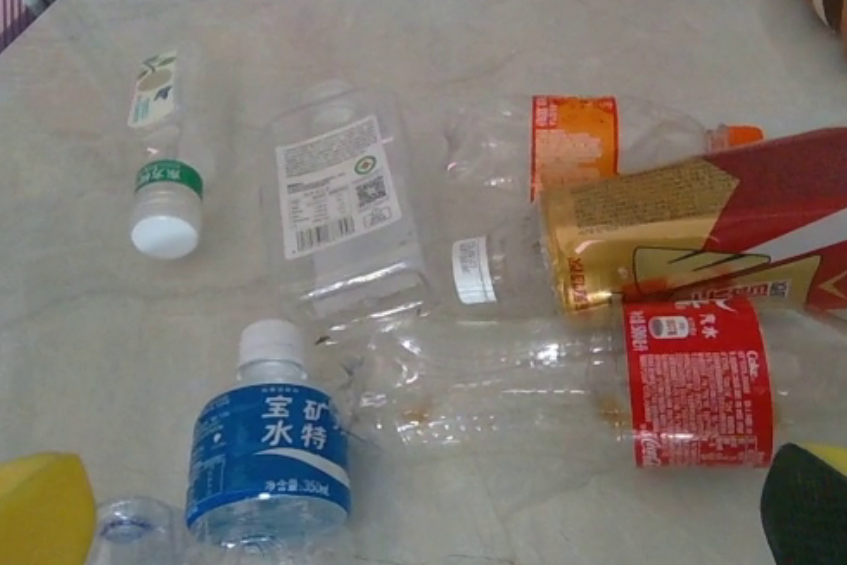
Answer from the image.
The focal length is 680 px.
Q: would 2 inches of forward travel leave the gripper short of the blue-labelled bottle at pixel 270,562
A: yes
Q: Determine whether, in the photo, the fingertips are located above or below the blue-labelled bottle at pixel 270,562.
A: above
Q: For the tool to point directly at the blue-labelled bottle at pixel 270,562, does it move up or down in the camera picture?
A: down
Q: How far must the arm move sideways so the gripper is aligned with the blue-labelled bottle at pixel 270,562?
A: left 2.5 inches
